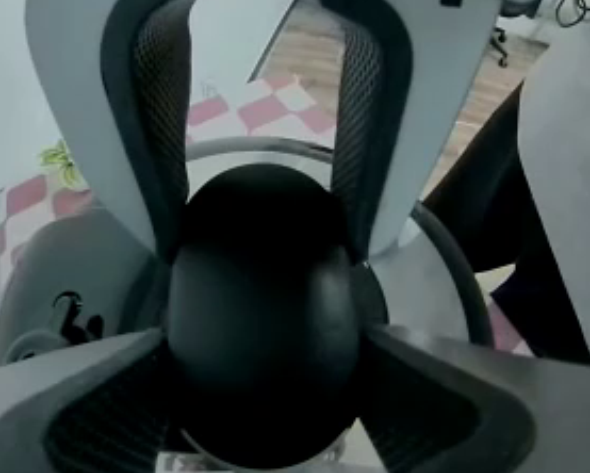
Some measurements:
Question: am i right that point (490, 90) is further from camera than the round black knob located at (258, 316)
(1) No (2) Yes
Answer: (2) Yes

